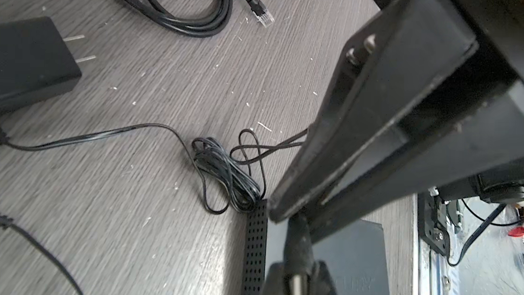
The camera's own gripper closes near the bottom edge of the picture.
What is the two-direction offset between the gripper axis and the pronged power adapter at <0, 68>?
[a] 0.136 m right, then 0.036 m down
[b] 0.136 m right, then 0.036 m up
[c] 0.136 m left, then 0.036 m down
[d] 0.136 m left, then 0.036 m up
[d]

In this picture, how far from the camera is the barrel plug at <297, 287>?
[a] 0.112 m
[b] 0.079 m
[b]

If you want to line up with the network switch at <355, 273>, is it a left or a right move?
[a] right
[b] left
[a]

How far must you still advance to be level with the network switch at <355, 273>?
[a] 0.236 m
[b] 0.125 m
[b]

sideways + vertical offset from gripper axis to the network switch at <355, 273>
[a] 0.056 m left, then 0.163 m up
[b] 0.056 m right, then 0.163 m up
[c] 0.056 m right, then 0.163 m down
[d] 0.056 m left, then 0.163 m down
[c]

